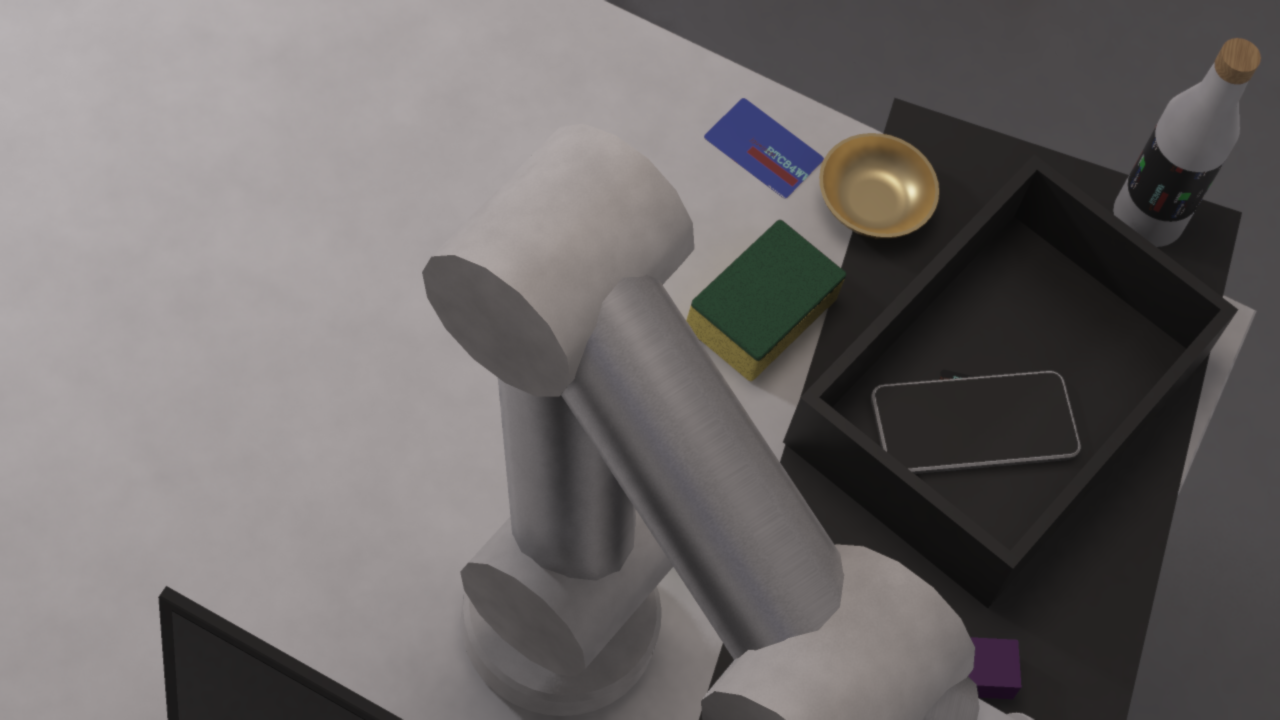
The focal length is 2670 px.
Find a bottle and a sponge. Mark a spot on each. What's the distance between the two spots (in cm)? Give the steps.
Bottle: at (1187, 148), depth ≈ 204.9 cm
Sponge: at (765, 299), depth ≈ 205.3 cm
Gap across the image ≈ 34.4 cm
Depth gap = 205.3 - 204.9 = 0.4 cm
Straight-line distance = √(gap across the image² + depth gap²) = √(34.4² + 0.4²) = 34.4 cm
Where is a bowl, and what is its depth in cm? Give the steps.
Location: (878, 185)
Opposite edges: (820, 186), (938, 186)
Span in the image = 938 - 820 = 118 px
True span ≈ 9.5 cm
Depth = focal length · true span / span in the image = 2670 · 9.5 / 118 = 215.0 cm
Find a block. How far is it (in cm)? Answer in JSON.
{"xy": [996, 668], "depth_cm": 195.0}
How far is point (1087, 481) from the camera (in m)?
1.975
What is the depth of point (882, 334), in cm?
202.4
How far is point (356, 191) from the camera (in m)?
2.099
